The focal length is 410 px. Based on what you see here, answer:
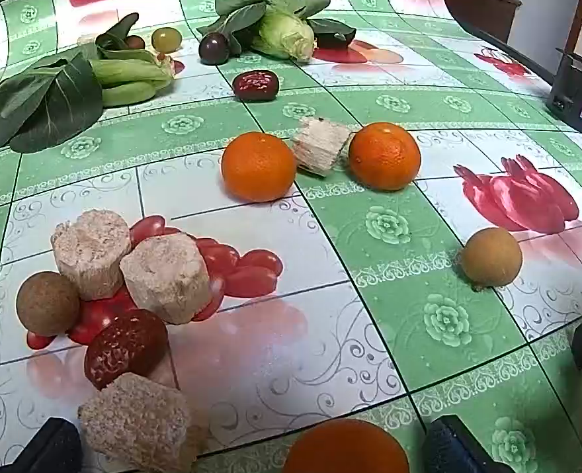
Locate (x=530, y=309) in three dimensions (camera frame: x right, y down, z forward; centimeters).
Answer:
(10.0, 2.6, 14.6)

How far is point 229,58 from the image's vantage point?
30.1 centimetres

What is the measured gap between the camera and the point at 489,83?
12.85 inches

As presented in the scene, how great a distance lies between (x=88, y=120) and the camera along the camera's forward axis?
22.2cm

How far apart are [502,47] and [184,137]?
1.386 ft

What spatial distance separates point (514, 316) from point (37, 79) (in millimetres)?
300

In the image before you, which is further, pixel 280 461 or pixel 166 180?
pixel 166 180

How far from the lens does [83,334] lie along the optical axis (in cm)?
12.3

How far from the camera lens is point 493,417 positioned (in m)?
0.11

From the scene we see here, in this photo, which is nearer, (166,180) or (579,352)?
(579,352)

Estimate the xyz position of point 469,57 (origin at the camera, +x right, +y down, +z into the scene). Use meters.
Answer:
(0.190, -0.195, 0.376)

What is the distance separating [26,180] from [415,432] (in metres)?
0.21

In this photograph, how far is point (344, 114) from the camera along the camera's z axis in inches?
9.41

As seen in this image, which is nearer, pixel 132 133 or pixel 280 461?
pixel 280 461

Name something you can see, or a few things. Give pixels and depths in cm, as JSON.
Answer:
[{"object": "beige block", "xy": [139, 431], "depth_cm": 8.8}]

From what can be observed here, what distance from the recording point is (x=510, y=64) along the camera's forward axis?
39.0cm

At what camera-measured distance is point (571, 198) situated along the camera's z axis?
0.21m

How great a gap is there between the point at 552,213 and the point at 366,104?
131 mm
